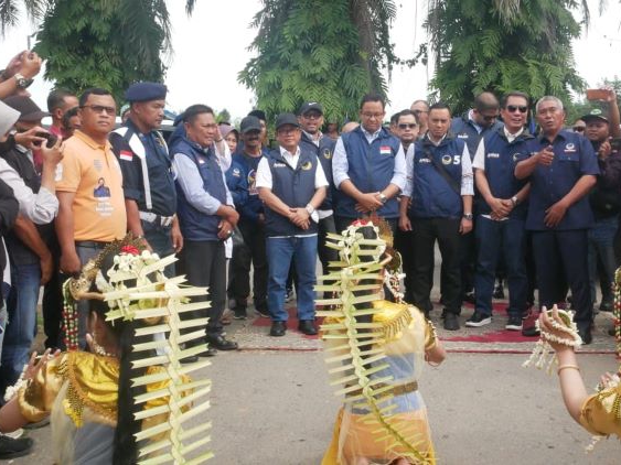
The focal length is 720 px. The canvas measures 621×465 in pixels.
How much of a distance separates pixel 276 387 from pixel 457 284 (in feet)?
7.61

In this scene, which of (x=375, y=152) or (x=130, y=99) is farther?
(x=375, y=152)

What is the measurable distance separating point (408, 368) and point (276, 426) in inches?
56.5

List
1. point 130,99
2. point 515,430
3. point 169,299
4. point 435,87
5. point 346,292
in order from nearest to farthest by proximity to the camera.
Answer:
point 169,299 → point 346,292 → point 515,430 → point 130,99 → point 435,87

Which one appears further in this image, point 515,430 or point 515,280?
point 515,280

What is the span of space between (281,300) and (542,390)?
2.54 m

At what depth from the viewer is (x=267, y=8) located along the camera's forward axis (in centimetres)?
1027

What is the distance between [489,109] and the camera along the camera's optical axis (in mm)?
7203

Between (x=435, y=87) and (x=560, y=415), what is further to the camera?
(x=435, y=87)

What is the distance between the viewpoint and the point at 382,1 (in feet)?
33.3

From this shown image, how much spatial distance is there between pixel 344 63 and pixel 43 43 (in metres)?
5.04

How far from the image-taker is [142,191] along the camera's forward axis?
17.3 ft

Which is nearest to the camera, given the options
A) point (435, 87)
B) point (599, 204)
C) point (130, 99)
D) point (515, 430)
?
point (515, 430)

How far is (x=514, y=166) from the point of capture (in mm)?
6426

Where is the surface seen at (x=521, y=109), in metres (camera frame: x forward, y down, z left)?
(6.43, -1.12, -1.91)

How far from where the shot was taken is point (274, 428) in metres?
4.29

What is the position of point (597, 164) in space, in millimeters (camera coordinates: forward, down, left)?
(5930, -572, -2418)

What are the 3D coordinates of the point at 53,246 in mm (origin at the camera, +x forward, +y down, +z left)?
(4768, 90, 1671)

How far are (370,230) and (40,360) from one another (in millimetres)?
1465

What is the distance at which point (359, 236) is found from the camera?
3.11 metres

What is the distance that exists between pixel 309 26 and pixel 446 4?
191cm

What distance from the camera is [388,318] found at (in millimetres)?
3074

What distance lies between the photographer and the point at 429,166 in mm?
6688
